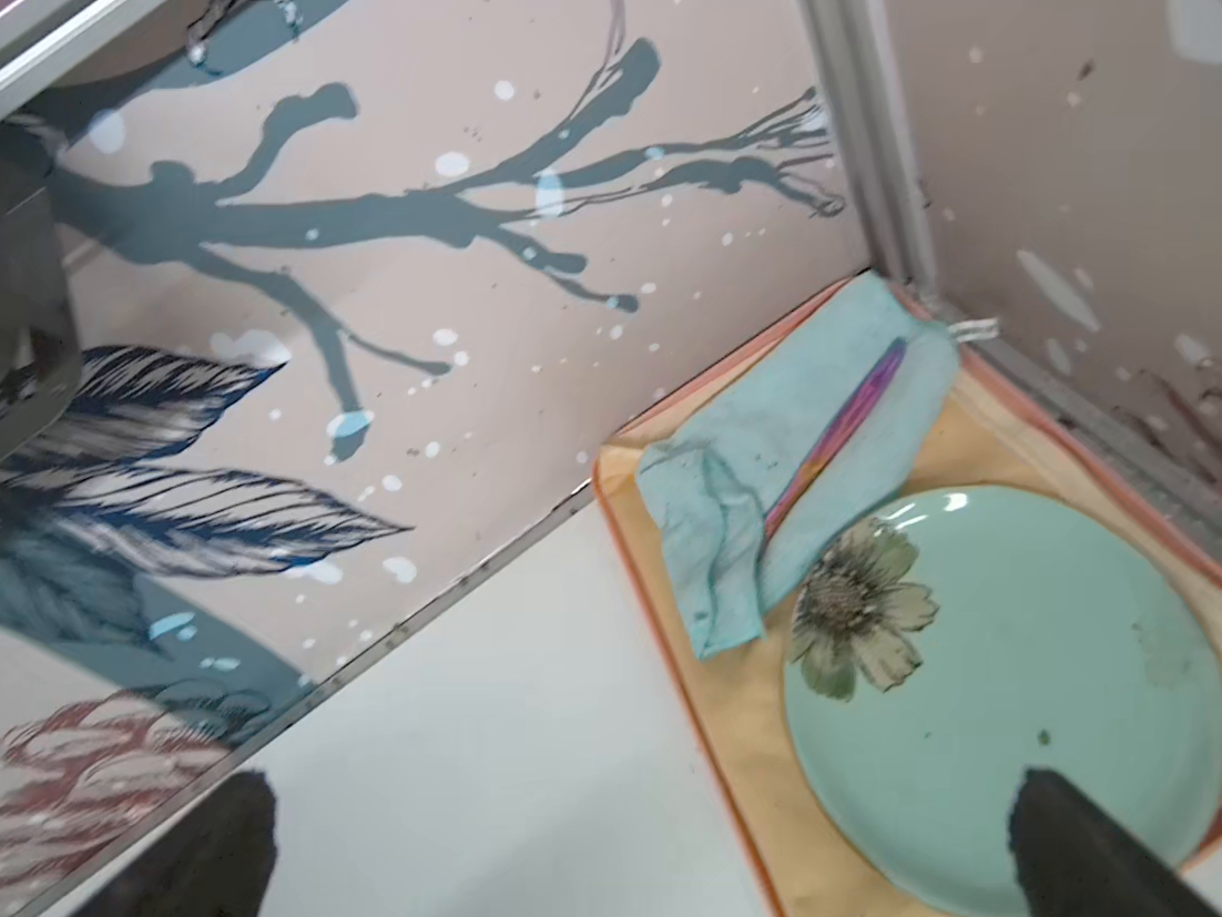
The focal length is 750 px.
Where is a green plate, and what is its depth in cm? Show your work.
Location: (998, 647)
Edge pixels: (804, 771), (1196, 621)
Size in pixels = sqrt((1196 - 804)**2 + (771 - 621)**2) = 420 px
Real size ~ 19.5 cm
Depth = focal length * real size / size in pixels = 750 * 19.5 / 420 = 34.8 cm
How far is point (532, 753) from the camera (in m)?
0.474
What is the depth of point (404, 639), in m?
0.598
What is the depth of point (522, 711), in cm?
49.4
